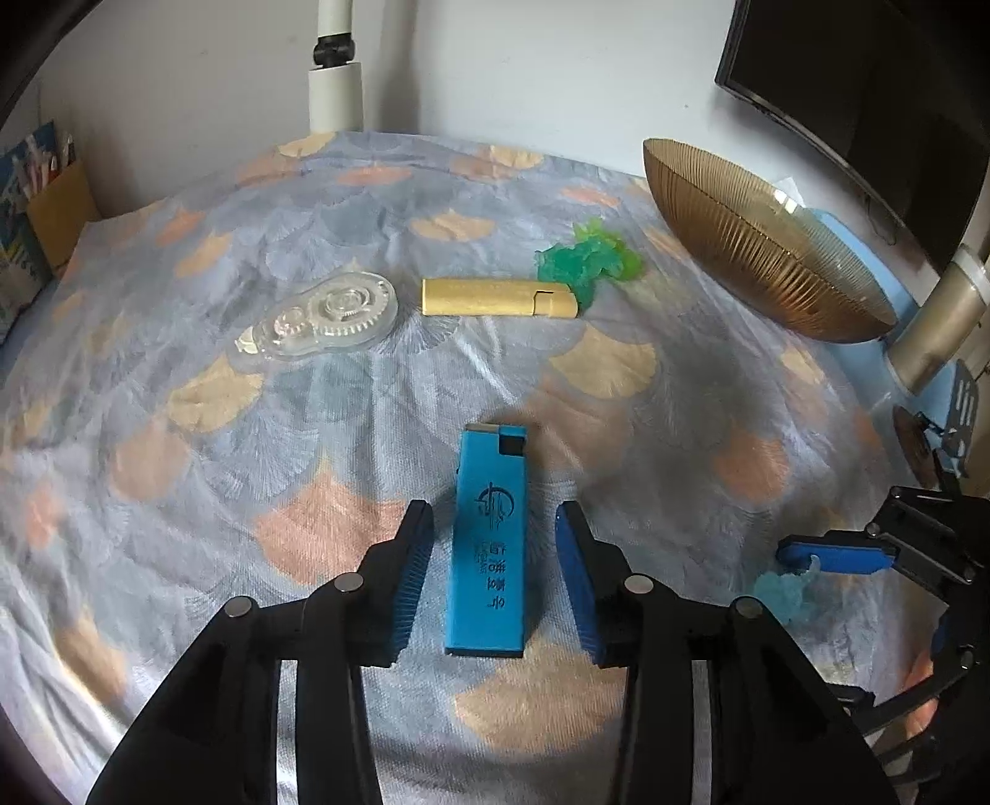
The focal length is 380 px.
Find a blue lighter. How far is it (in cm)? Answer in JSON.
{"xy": [489, 524], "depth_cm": 11.7}
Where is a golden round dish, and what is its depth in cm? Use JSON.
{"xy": [750, 236], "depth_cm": 16.1}
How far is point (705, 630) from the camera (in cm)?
6.3
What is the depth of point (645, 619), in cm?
6.5
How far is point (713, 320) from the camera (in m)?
0.214
